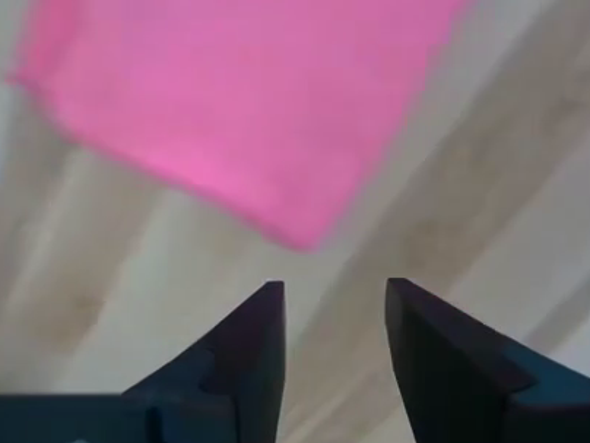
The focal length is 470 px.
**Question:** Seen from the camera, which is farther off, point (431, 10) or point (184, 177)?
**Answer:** point (184, 177)

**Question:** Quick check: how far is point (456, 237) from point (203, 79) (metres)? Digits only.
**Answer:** 0.129

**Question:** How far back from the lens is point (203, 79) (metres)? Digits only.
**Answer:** 0.197

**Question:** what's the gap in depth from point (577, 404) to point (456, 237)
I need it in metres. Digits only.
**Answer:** 0.164

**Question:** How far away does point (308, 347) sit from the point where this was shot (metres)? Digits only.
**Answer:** 0.238

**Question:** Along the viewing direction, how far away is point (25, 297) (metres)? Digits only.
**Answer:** 0.246

